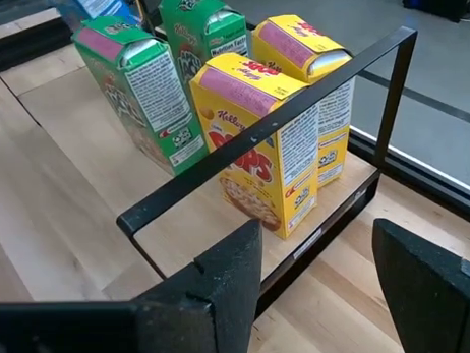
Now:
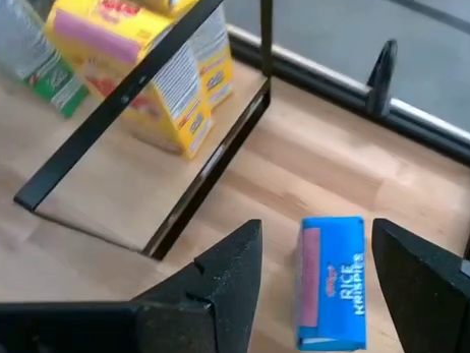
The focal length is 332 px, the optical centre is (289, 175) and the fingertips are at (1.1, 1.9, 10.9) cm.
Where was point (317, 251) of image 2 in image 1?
out of view
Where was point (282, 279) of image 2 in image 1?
out of view
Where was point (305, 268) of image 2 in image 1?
out of view
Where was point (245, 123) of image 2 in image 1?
[346, 212]
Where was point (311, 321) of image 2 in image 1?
out of view
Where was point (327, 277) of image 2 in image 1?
out of view
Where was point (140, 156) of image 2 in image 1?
[235, 223]
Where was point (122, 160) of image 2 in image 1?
[215, 223]
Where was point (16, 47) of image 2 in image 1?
[160, 104]
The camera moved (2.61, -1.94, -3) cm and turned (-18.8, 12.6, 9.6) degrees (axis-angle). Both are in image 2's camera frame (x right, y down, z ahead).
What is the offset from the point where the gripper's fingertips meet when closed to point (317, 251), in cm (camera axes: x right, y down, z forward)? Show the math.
Same point in image 1: out of view, so can't triangulate
Depth ≈ 19.2 cm
Right of the camera = (x - centre x) * depth / focal length = (317 - 289) * 19.2 / 332 = 1.6 cm
Down from the camera = (y - centre y) * depth / focal length = (251 - 175) * 19.2 / 332 = 4.4 cm
From the fingertips = (right, down, depth) - fingertips = (1.6, 4.4, 19.2) - (1.1, 1.9, 10.9) = (0.5, 2.5, 8.3) cm
Between the fingers? no
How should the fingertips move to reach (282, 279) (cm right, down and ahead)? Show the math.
Same point in image 1: out of view, so can't triangulate
Depth ≈ 30.6 cm
Right of the camera = (x - centre x) * depth / focal length = (282 - 289) * 30.6 / 332 = -0.6 cm
Down from the camera = (y - centre y) * depth / focal length = (279 - 175) * 30.6 / 332 = 9.6 cm
From the fingertips = (right, down, depth) - fingertips = (-0.6, 9.6, 30.6) - (1.1, 1.9, 10.9) = (-1.7, 7.7, 19.7) cm
Between the fingers? no
